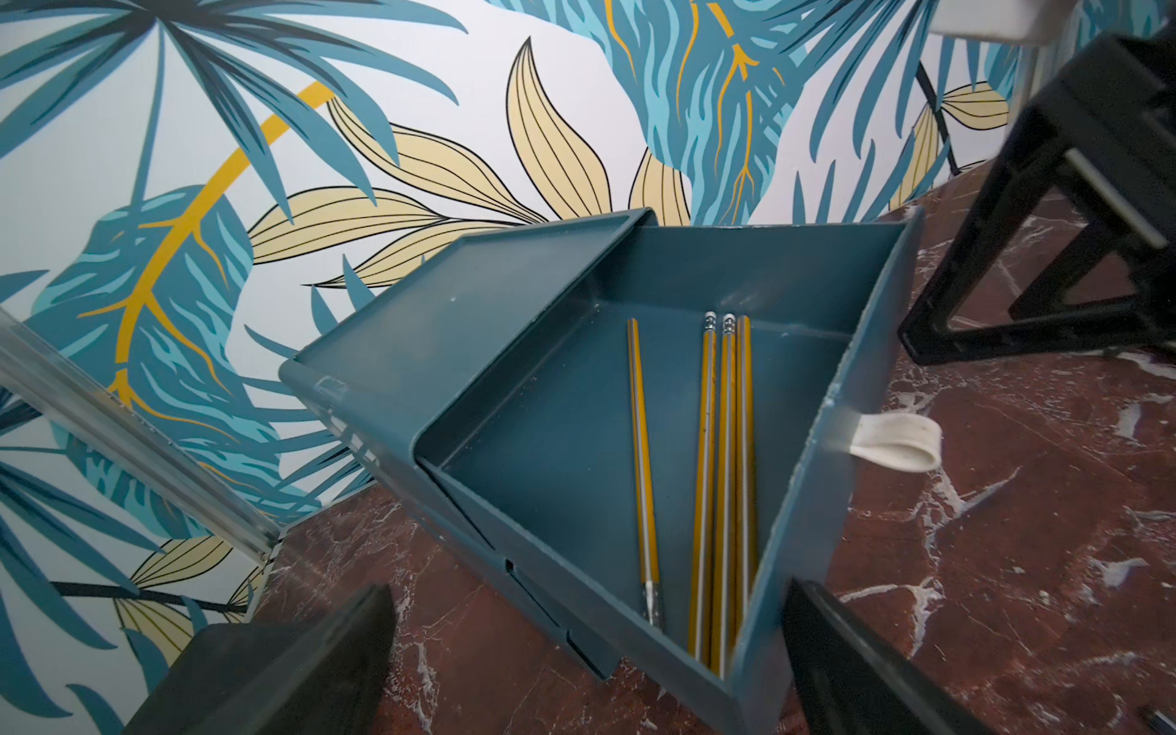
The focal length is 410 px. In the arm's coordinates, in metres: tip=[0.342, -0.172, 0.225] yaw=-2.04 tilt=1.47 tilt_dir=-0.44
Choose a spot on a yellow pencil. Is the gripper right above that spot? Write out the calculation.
Yellow pencil: at (647, 531)
Going straight down, the gripper lands at: (592, 606)
Error right in the picture ≈ 0.006 m
Error up in the picture ≈ 0.056 m
Picture right, in the arm's axes = (cos(yaw), sin(yaw)) = (cos(-2.04), sin(-2.04)) = (-0.452, -0.892)
Picture up, in the arm's axes = (-sin(yaw), cos(yaw)) = (0.892, -0.452)
Move = error right * picture right + error up * picture up = 0.006 * (-0.452, -0.892) + 0.056 * (0.892, -0.452) = (0.047, -0.031) m
Goal = tip + move = (0.342, -0.172) + (0.047, -0.031) = (0.389, -0.203) m
Distance to move = sqrt(0.047^2 + (-0.031)^2) = 0.056 m
Lined up (within 0.02 m)? 0.056 >= 0.02, so no
